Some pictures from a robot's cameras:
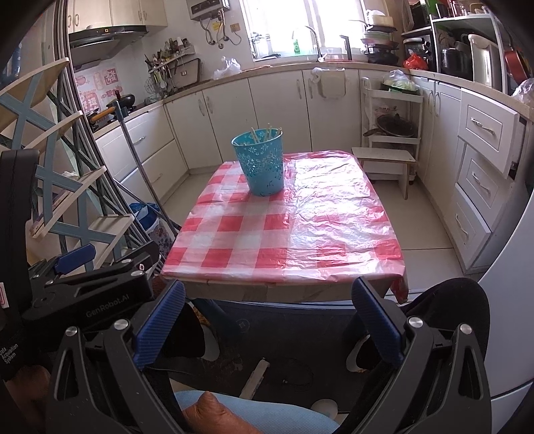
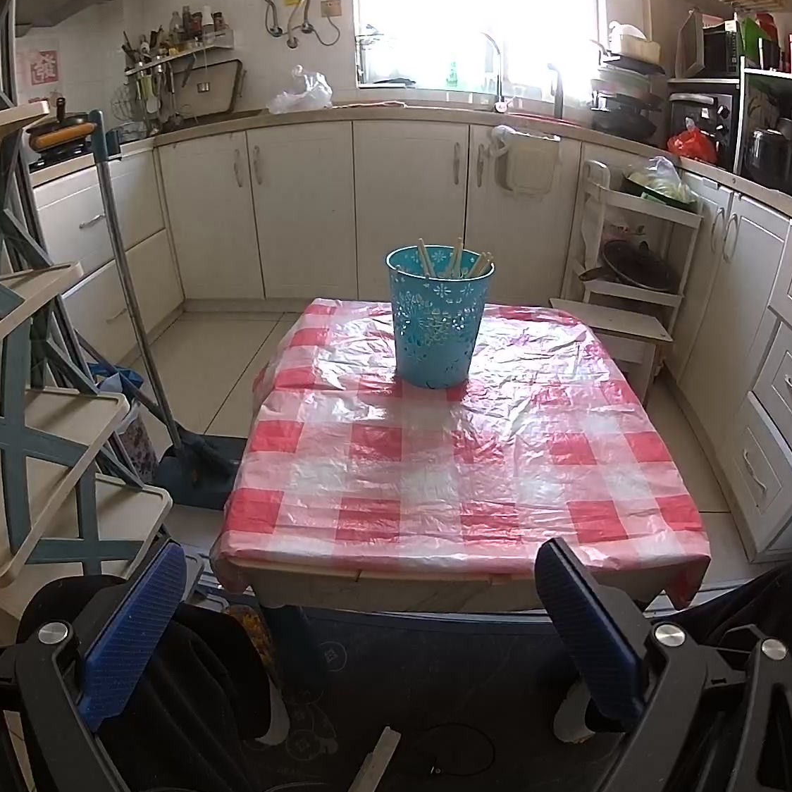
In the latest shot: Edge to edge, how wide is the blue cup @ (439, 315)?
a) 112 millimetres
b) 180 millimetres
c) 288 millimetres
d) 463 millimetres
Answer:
a
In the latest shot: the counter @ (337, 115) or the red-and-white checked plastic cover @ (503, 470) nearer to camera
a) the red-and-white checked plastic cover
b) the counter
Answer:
a
